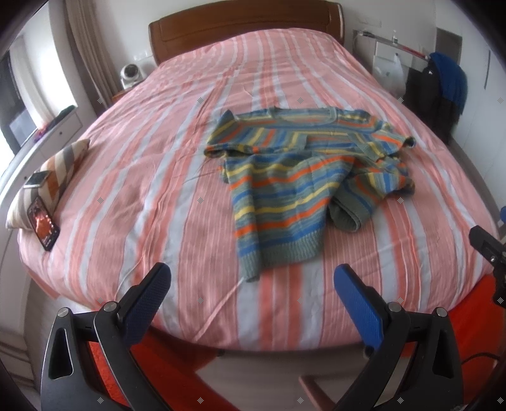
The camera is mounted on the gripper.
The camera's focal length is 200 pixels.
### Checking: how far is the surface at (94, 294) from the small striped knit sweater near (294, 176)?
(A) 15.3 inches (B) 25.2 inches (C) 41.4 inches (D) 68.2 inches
A

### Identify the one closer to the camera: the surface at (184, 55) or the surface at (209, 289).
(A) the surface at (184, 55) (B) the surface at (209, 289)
B

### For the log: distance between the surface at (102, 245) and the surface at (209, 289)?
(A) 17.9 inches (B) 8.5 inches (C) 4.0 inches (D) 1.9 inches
B

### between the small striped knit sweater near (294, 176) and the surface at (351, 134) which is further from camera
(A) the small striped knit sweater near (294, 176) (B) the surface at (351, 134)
B

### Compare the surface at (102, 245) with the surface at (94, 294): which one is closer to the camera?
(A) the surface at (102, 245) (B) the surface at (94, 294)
B

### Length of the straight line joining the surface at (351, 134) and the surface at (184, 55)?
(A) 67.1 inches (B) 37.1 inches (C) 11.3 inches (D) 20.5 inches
A

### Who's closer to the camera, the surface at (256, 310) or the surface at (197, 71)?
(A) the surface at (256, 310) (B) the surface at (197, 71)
A

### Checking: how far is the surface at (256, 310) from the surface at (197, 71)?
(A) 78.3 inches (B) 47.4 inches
B

